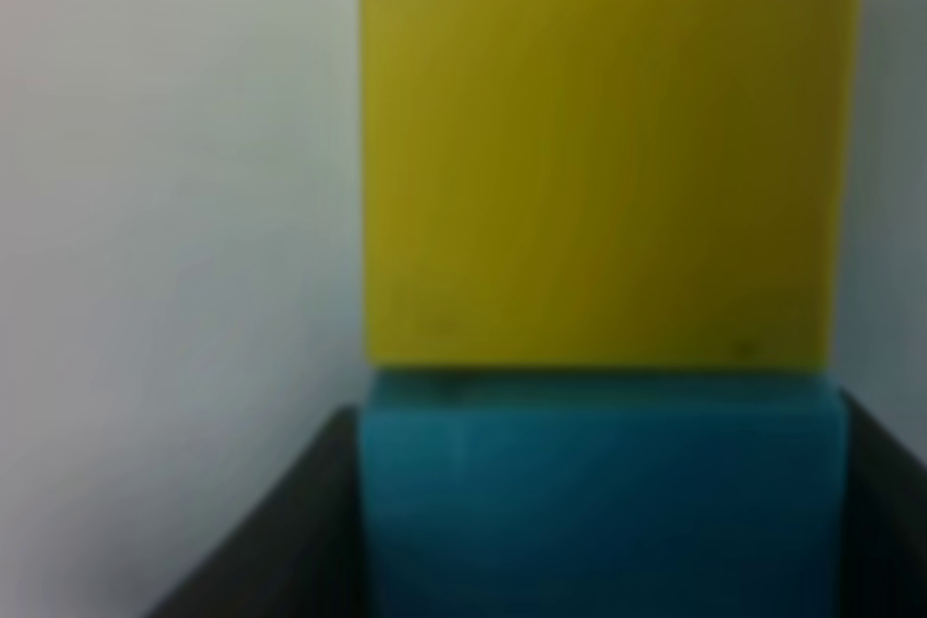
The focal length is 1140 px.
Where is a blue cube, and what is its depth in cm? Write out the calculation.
Position in the image: (596, 494)
Edge pixels: (360, 494), (843, 494)
Apparent span = 843 - 360 = 483 px
True span: about 4.4 cm
Depth = focal length * true span / apparent span = 1140 * 4.4 / 483 = 10.4 cm
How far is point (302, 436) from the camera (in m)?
0.138
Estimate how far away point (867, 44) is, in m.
0.132
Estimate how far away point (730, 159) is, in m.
0.099
